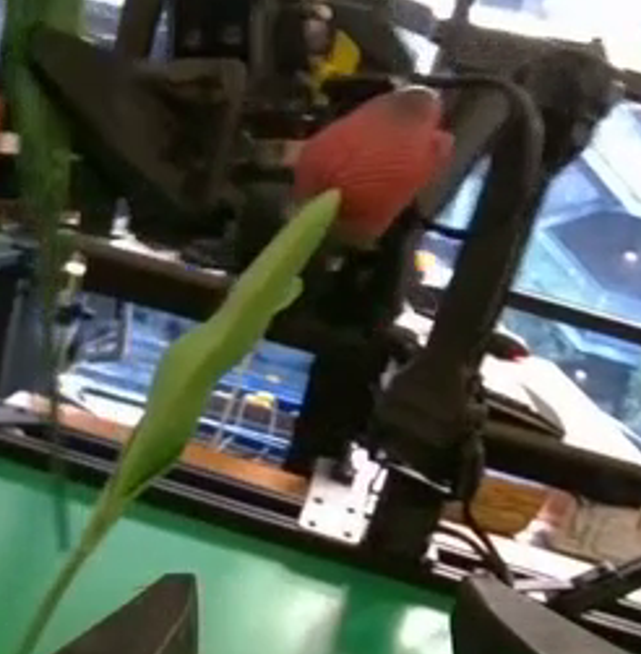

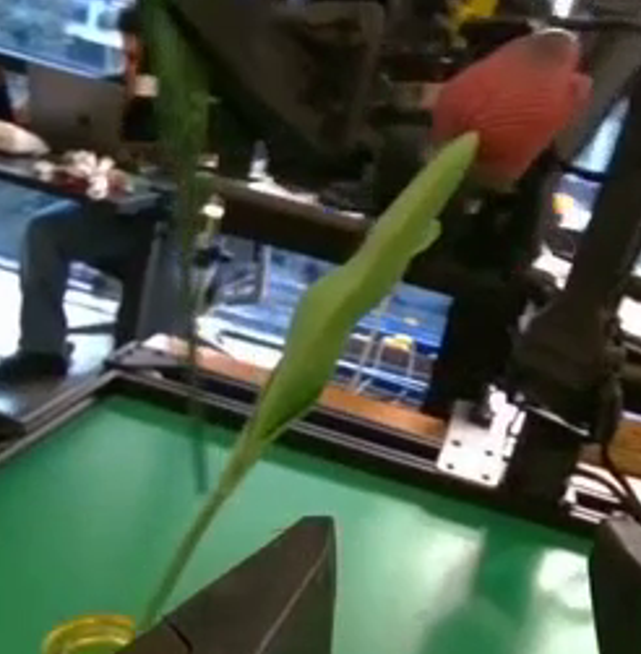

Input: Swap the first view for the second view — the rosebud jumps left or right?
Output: right
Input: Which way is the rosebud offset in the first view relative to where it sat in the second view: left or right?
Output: left
